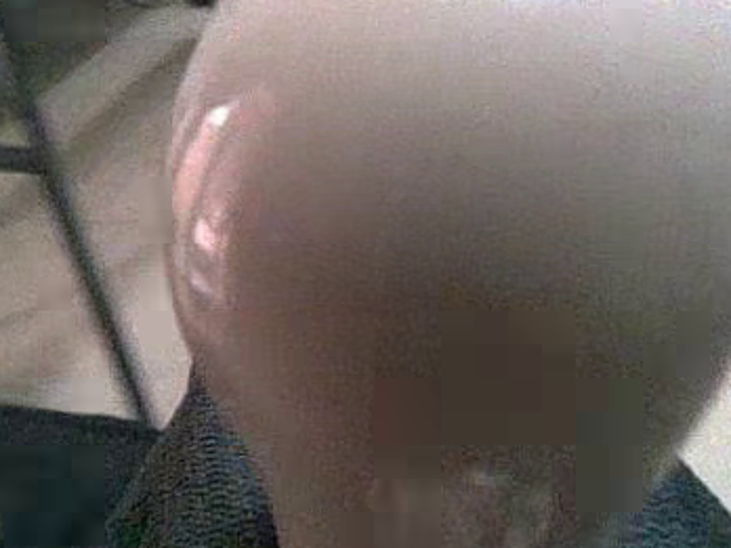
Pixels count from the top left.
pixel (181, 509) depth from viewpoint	0.06 metres
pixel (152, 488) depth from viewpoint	0.06 metres
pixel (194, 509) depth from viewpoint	0.06 metres
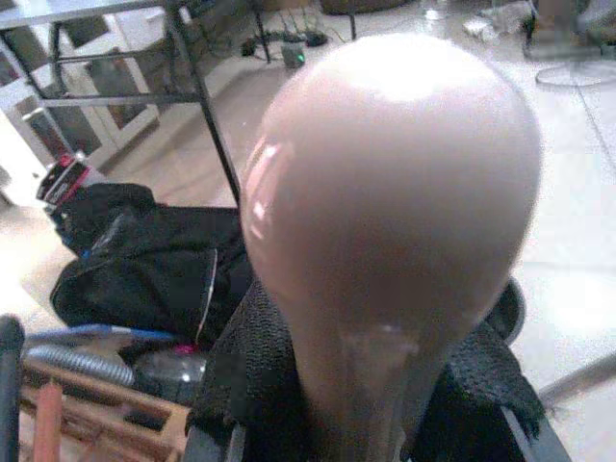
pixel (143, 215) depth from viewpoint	1.00 metres
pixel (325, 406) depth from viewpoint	0.06 metres
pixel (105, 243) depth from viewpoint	0.90 metres
